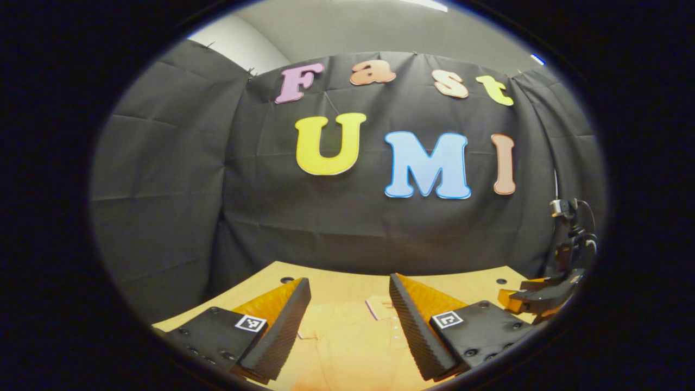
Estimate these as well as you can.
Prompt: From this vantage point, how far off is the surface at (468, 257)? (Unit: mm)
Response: It's about 628mm away.

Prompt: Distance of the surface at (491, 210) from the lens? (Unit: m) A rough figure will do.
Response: 0.60m.

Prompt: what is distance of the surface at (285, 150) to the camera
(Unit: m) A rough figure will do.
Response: Around 0.83m.

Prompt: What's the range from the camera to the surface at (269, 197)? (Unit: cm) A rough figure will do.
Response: Somewhere near 82cm.

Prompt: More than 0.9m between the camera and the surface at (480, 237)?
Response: nope

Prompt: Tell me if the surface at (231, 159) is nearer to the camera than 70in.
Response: yep

